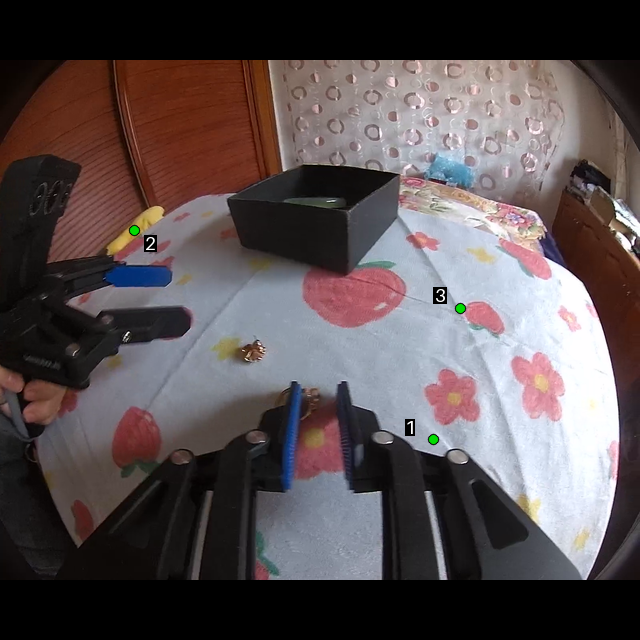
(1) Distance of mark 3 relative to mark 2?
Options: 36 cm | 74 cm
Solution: 74 cm
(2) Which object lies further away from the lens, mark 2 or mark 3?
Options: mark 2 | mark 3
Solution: mark 2
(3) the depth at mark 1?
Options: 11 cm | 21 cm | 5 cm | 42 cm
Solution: 11 cm
